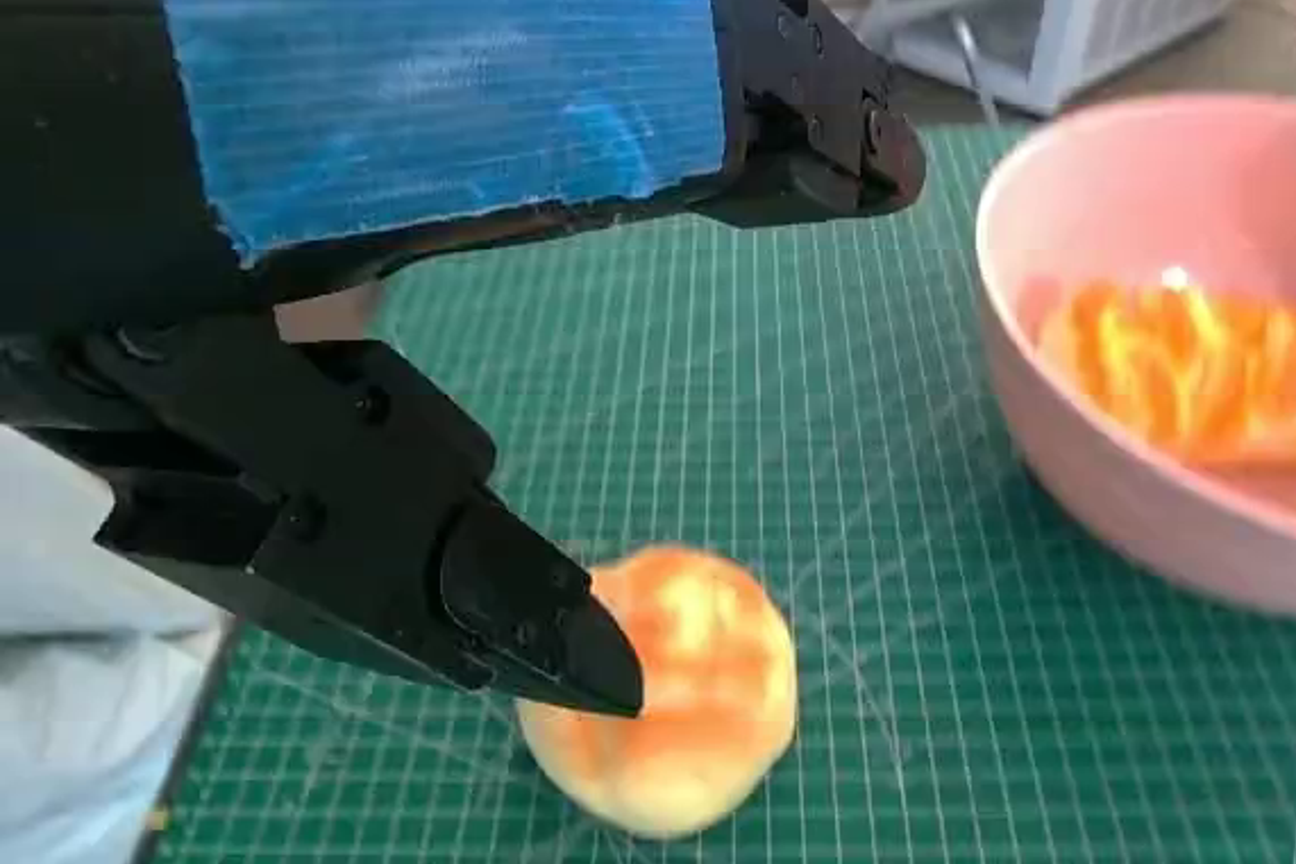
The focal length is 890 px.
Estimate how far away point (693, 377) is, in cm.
37.5
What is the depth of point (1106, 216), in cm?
34.0
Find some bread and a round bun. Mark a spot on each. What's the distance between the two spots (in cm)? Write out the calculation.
Bread: at (1229, 379), depth ≈ 28.0 cm
Round bun: at (663, 774), depth ≈ 20.3 cm
Offset across the image ≈ 19.4 cm
Depth offset = 28.0 − 20.3 = 7.7 cm
Total distance = √(offset across the image² + depth offset²) = √(19.4² + 7.7²) = 20.9 cm
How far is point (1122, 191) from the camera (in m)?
0.337
